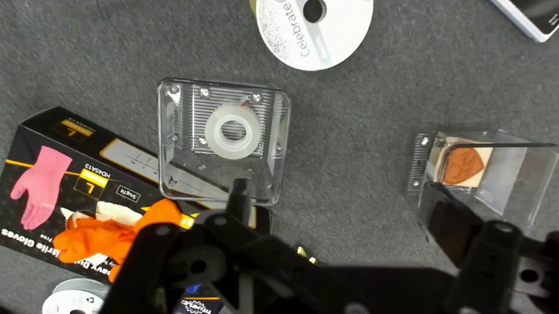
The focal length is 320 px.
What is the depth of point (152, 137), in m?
0.330
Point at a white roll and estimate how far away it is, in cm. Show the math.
Position in the image: (233, 149)
Edge pixels: (232, 102), (232, 159)
Apparent size = 159 - 102 = 57 px
True size ~ 5.7 cm
Depth = focal length * true size / apparent size = 320 * 5.7 / 57 = 32.0 cm
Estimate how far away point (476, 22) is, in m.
0.303
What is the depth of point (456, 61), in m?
0.316
